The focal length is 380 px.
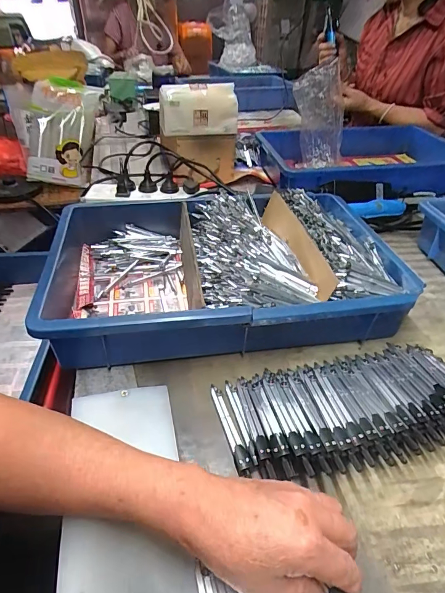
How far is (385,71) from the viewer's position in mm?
1033

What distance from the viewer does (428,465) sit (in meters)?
0.340

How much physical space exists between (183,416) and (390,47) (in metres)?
1.097

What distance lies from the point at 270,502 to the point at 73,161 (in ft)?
3.026

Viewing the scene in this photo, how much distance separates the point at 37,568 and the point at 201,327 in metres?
0.279

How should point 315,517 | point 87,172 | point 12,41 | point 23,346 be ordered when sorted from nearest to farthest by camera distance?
point 315,517 → point 23,346 → point 87,172 → point 12,41

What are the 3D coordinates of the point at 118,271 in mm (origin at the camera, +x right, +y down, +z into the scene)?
(-148, -35, 540)

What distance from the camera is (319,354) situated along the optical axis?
44.5 cm

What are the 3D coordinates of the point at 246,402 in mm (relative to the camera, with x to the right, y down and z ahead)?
(24, 105, 378)

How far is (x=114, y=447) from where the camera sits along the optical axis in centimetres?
26.9

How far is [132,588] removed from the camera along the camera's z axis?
0.254m

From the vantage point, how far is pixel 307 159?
855 mm

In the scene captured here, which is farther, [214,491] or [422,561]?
[422,561]

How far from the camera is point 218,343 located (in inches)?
16.16

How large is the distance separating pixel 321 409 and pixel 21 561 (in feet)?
1.061

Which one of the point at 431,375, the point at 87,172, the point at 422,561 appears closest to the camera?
the point at 422,561

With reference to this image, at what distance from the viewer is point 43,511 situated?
0.872 ft

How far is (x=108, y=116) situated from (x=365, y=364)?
40.61 inches

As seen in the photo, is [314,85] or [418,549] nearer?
[418,549]

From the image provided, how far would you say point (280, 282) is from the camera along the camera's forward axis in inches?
16.99

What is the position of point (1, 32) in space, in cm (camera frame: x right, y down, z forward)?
(-76.8, -91.6, 131.9)

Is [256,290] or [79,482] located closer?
[79,482]

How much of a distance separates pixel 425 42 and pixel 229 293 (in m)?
0.934
